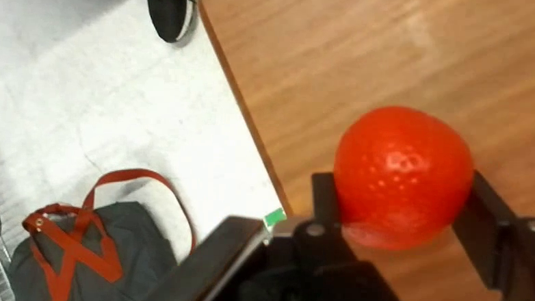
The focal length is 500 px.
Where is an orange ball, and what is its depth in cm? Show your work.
Location: (404, 162)
Opposite edges: (391, 249), (413, 110)
Size in the image = √((413 − 391)² + (249 − 110)²) = 141 px
Physical size ≈ 4.3 cm
Distance from the camera = focal length × physical size ÷ size in the image = 500 × 4.3 ÷ 141 = 15.2 cm
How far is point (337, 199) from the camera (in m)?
0.144
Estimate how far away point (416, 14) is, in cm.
19.7
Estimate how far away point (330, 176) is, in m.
0.160
